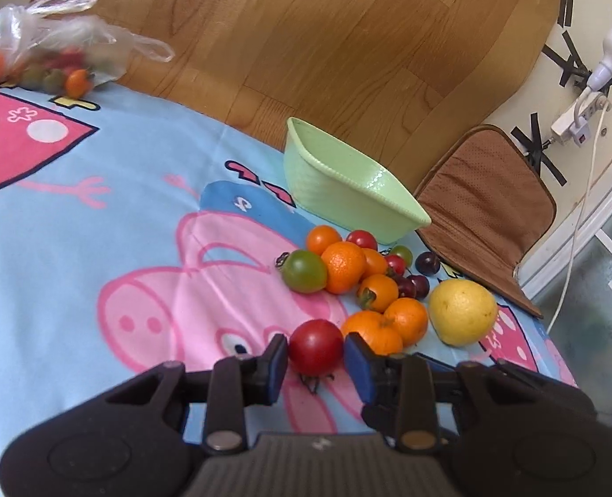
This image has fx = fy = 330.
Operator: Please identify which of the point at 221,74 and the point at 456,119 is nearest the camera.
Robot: The point at 221,74.
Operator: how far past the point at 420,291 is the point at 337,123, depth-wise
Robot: 18 cm.
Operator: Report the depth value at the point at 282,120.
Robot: 46 cm.
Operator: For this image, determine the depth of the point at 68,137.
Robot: 20 cm.
